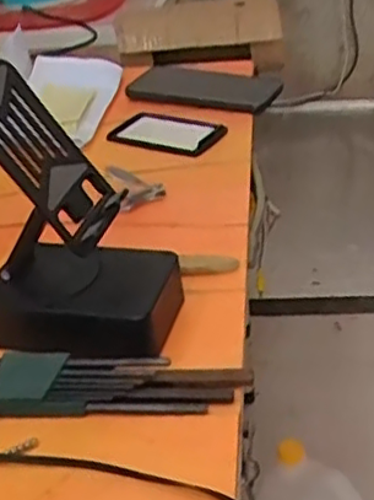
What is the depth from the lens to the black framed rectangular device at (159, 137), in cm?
76.2
